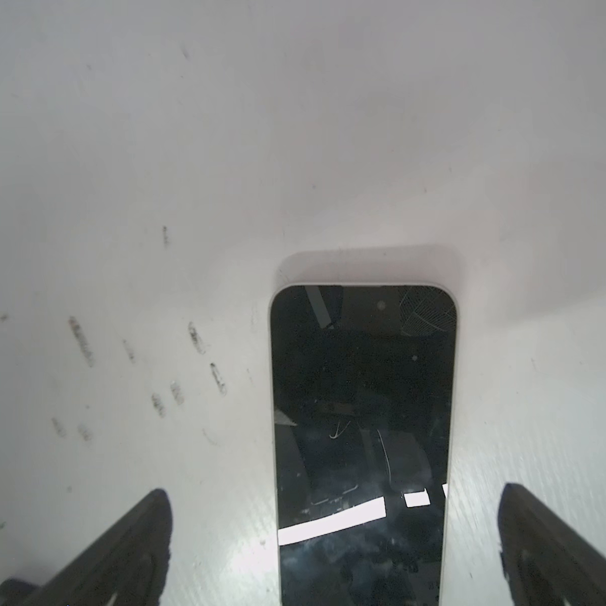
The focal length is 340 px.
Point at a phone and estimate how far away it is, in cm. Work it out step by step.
Position in the image: (362, 344)
Edge pixels: (274, 445), (448, 445)
Apparent size = 448 - 274 = 174 px
True size ≈ 7.1 cm
Depth = focal length · true size / apparent size = 340 · 7.1 / 174 = 13.9 cm
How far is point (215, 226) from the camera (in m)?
0.138
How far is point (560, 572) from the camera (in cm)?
6.9
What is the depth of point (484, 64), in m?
0.122
